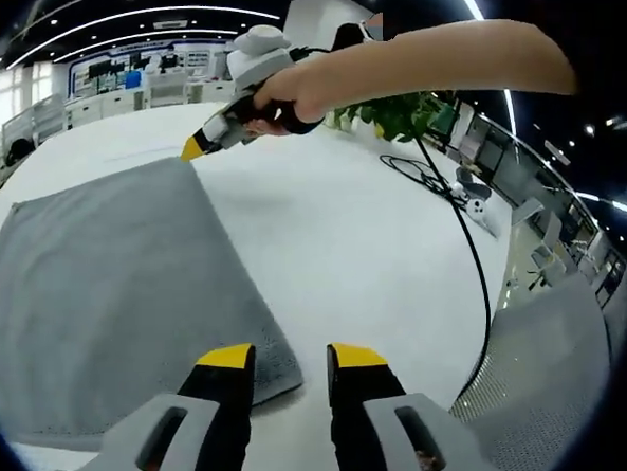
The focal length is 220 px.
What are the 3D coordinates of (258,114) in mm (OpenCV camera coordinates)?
(-61, -139, 225)

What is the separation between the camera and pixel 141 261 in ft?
0.53

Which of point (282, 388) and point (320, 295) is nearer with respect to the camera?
point (282, 388)

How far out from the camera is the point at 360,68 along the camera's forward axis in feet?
0.47

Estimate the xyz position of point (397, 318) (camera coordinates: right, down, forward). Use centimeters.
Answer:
(8.3, 8.0, 19.9)

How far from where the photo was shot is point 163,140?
39.0 centimetres

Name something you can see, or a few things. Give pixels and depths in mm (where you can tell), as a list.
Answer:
- black cable (476, 258)
- grey mesh chair (546, 357)
- white table (371, 251): 268 mm
- green plant (404, 119): 566 mm
- grey towel (107, 272)

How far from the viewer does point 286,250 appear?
9.05 inches

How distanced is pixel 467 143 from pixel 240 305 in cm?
696.6

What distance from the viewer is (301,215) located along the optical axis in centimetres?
28.5

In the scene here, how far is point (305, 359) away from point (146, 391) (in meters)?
0.12

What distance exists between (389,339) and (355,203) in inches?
8.87

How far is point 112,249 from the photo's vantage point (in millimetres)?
158

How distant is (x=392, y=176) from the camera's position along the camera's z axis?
0.53m

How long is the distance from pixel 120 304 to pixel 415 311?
279 mm

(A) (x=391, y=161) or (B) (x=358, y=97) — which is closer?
(B) (x=358, y=97)

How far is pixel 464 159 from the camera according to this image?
16.562ft

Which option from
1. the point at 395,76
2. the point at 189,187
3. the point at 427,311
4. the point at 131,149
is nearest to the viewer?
the point at 395,76
